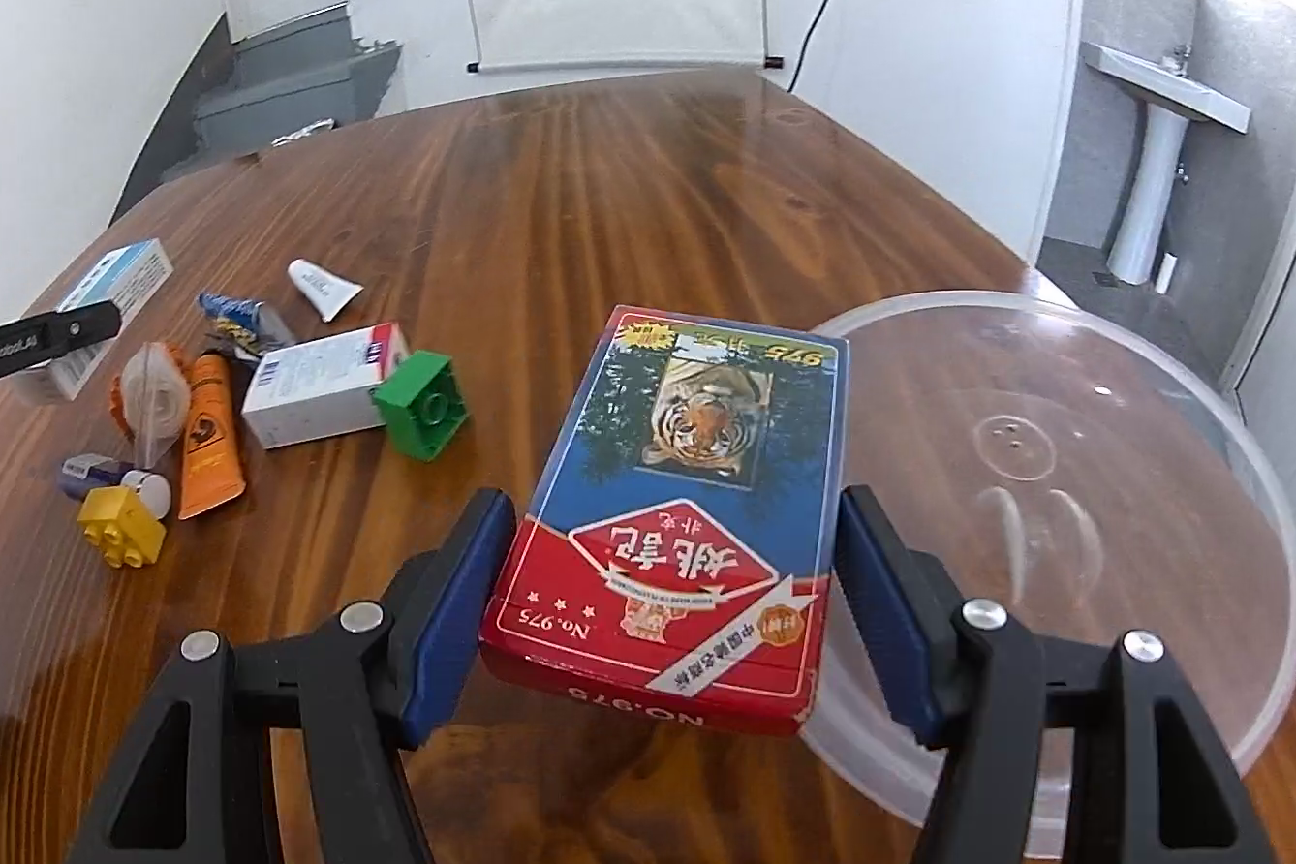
gripper aperture needed for the tiger near (706, 418)?
=> 2.2 cm
Which is the more distant of the green block and the tiger near (706, 418)?
=> the green block
depth of the white carton near (307, 392)
=> 22.3 cm
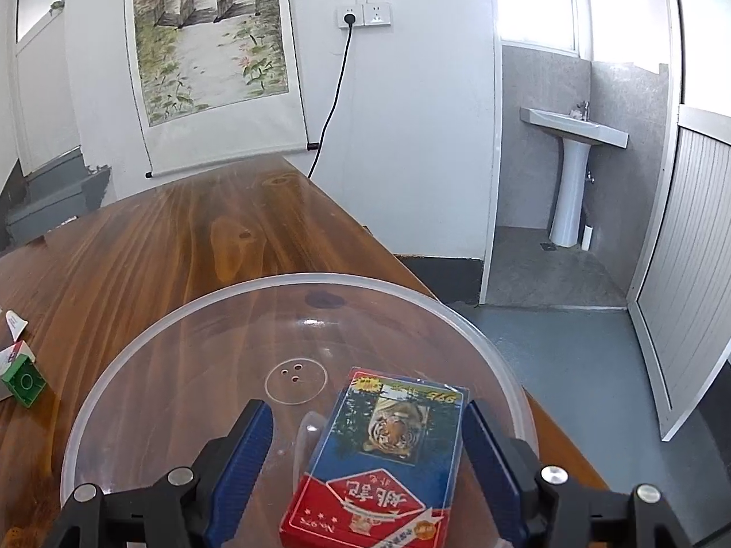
Which is the more distant of the tiger and the red card pack?
=> the tiger
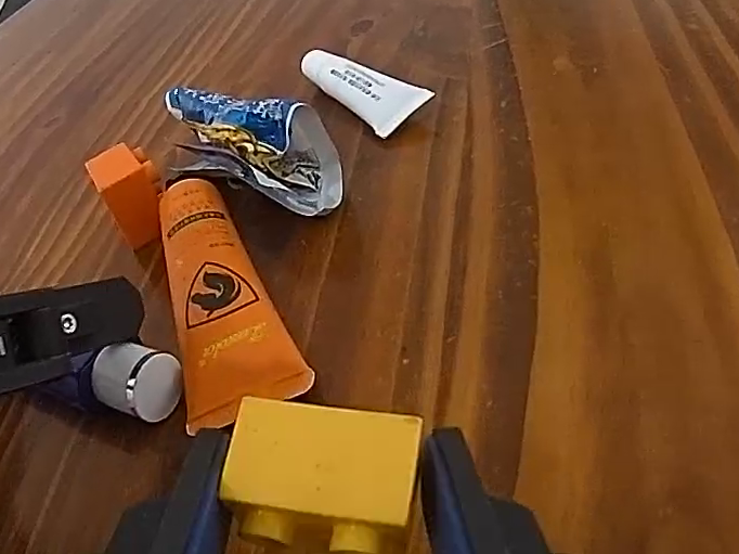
Which is the more distant of the orange tube near (238, 351) and the white tube near (383, 102)?
=> the white tube
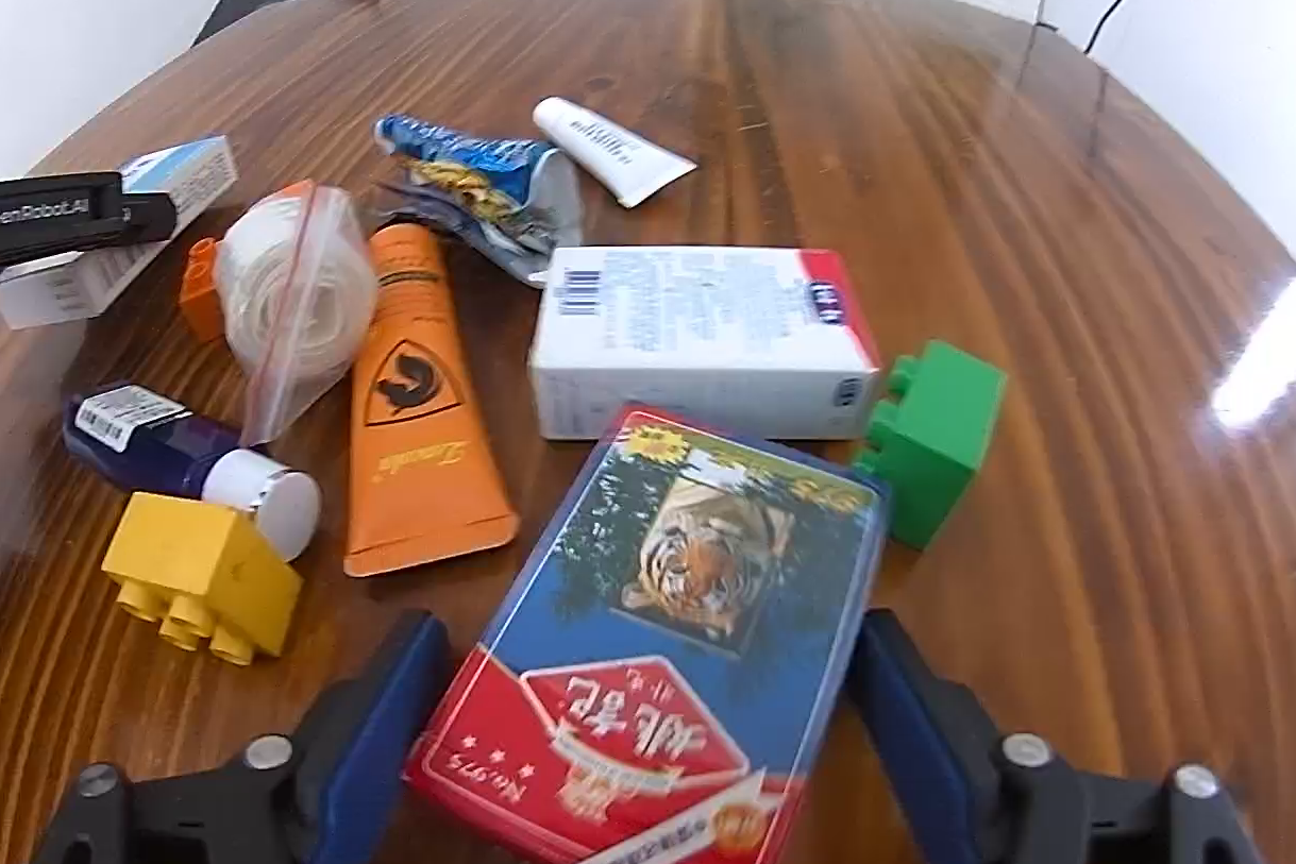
Which is the more distant of the white carton near (755, 342) and the green block near (926, 438)?
=> the white carton
